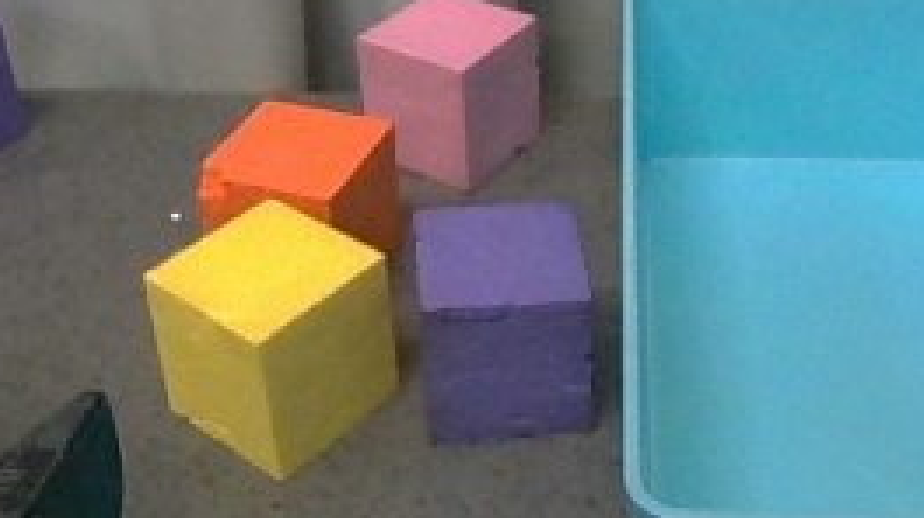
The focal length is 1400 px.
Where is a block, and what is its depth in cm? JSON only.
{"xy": [274, 313], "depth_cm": 45.3}
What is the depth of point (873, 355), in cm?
52.6
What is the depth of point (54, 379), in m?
0.522
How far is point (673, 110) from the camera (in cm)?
64.2
